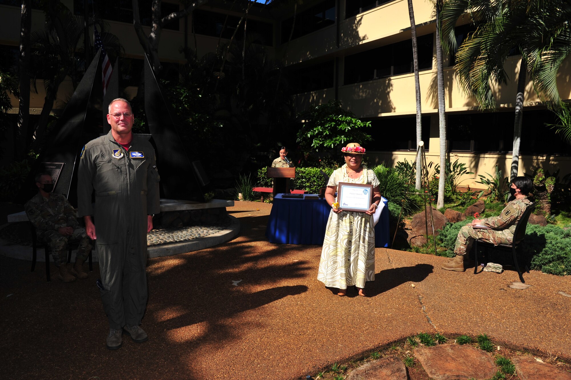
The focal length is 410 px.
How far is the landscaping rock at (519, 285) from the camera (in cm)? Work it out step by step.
Opposite edges: (509, 284), (530, 287)
Physical size ≈ 28.9 cm
Size in pixels = √((530 − 509)² + (287 − 284)²) = 21 px
Distance = focal length × physical size / size in pixels = 410 × 28.9 / 21 = 564.2 cm
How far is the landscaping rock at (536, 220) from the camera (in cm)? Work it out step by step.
Opposite edges: (528, 219), (547, 223)
Physical size ≈ 40.1 cm
Size in pixels = √((547 − 528)² + (223 − 219)²) = 19 px
Distance = focal length × physical size / size in pixels = 410 × 40.1 / 19 = 865.3 cm
